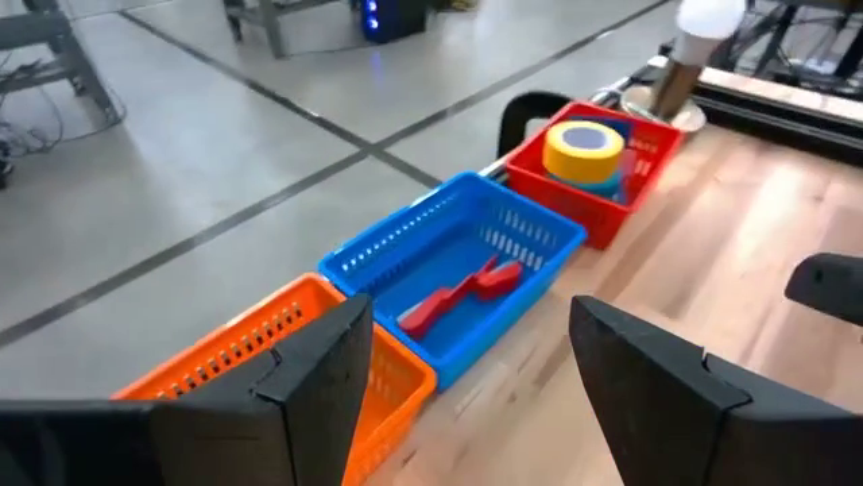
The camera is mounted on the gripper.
To get the tool pointing straight at the yellow tape roll, which way do I go and by how much? Reply in plain English.
Answer:
Roughly 10.7 cm right and 1.0 cm up.
Would a move to the left bring the gripper in line with the orange basket at (399, 386)?
Answer:
Yes.
How far in front of the tool tip does the orange basket at (399, 386) sit along the gripper's axis, ignoring sideways offset? Reply in plain English.
Answer:
10.9 cm more.
What is the vertical displacement of the orange basket at (399, 386) from the gripper axis in the end effector's frame? Reply in plain English.
Answer:
Nudge it 10.3 cm down.
How far does the hand have to reach forward to get level with the yellow tape roll? Reply in plain English.
Answer:
Roughly 25.6 cm ahead of the tips.
